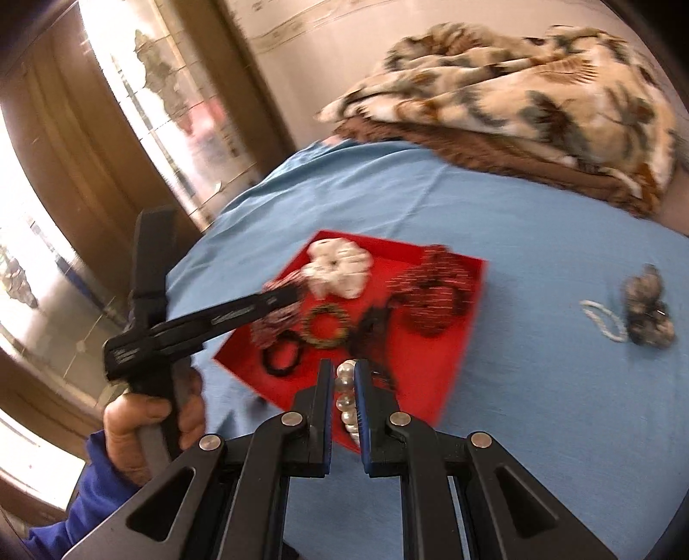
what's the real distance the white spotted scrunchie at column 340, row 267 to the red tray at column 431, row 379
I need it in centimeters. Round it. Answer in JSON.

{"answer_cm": 17}

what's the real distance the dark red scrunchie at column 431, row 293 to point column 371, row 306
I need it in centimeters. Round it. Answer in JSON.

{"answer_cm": 7}

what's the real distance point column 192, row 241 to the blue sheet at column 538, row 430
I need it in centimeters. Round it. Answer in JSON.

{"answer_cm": 111}

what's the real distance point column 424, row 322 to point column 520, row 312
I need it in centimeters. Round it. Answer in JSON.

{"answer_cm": 12}

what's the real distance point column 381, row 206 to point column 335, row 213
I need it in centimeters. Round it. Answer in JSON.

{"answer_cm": 8}

